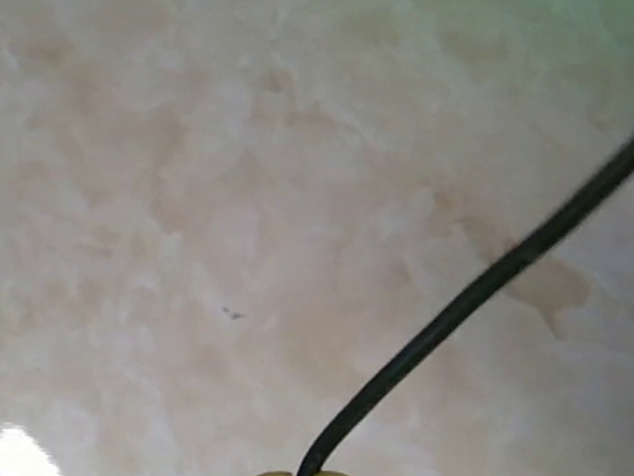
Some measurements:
Prompt: Check whether the distance from the camera to point (264,218) is below 10cm.
Response: Nope

Prompt: depth of point (457,28)
In centimeters, please. Leave out the unit.
Response: 32.1

Prompt: Estimate how far from the lens point (184,7) is. In centimeters, please. Leave out the unit.
Response: 33.6

Prompt: How far back from the lens is point (589,138), in centimeters? Leave out the unit.
Response: 30.0

